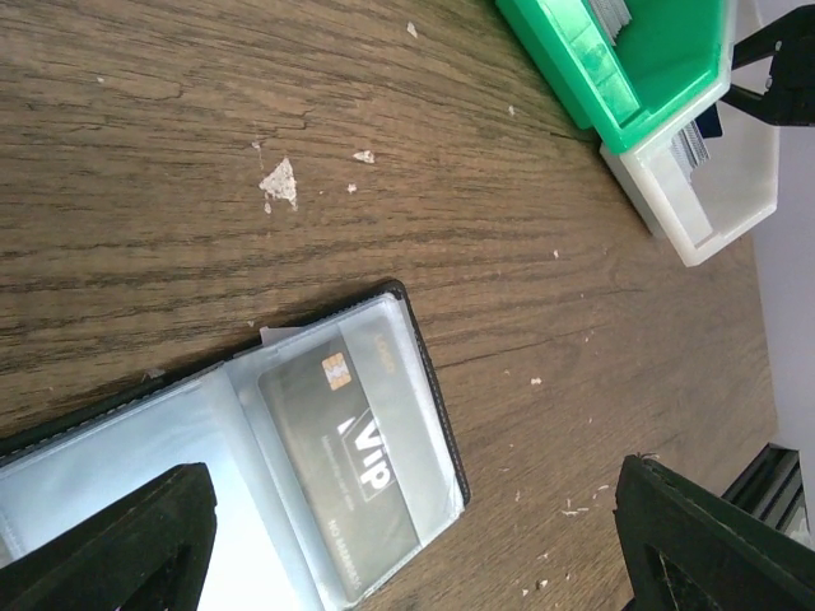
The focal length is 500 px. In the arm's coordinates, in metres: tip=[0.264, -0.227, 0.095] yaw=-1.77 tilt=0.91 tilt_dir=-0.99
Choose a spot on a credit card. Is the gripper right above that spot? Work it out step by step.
Credit card: at (315, 397)
Where the gripper would land: (246, 455)
Gap right in the picture ≈ 0.021 m
Gap up in the picture ≈ 0.017 m
Picture right, in the arm's axes = (cos(yaw), sin(yaw)) = (cos(-1.77), sin(-1.77)) = (-0.198, -0.980)
Picture up, in the arm's axes = (-sin(yaw), cos(yaw)) = (0.980, -0.198)
Move = gap right × picture right + gap up × picture up = 0.021 × (-0.198, -0.980) + 0.017 × (0.980, -0.198) = (0.013, -0.024) m
Goal = tip + move = (0.264, -0.227) + (0.013, -0.024) = (0.277, -0.251) m
Length of the move = √(0.013² + (-0.024)²) = 0.027 m
Lined up (within 0.02 m)? 0.027 ≥ 0.02, so no
